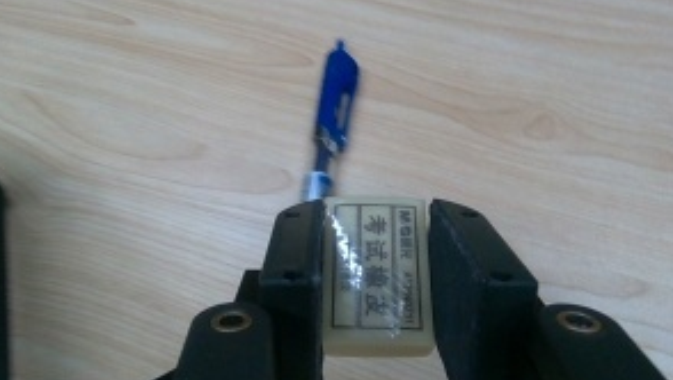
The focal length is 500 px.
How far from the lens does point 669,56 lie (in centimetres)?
22.7

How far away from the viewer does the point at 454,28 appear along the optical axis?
243 mm

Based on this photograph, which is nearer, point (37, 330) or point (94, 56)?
point (37, 330)

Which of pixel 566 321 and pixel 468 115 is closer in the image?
pixel 566 321

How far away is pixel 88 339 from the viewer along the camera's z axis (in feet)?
0.558

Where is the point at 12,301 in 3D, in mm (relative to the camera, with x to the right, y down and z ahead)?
(-120, 41, 179)

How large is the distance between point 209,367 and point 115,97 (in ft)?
0.660

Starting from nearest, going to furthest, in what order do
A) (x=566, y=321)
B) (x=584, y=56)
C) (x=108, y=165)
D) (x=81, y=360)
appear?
1. (x=566, y=321)
2. (x=81, y=360)
3. (x=108, y=165)
4. (x=584, y=56)

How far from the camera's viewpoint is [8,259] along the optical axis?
0.187 metres

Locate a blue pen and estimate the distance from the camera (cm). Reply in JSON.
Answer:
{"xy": [335, 115], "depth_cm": 20.6}

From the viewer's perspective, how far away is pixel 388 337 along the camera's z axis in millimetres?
90

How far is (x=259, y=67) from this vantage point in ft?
0.773

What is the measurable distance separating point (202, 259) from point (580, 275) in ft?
0.448

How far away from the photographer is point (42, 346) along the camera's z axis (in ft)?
0.556

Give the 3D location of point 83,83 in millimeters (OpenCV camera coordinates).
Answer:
(-120, -50, 236)

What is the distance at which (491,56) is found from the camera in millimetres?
232

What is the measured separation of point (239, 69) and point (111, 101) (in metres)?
0.060

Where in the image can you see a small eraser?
(381,280)

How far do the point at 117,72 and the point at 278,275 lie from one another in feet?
0.661
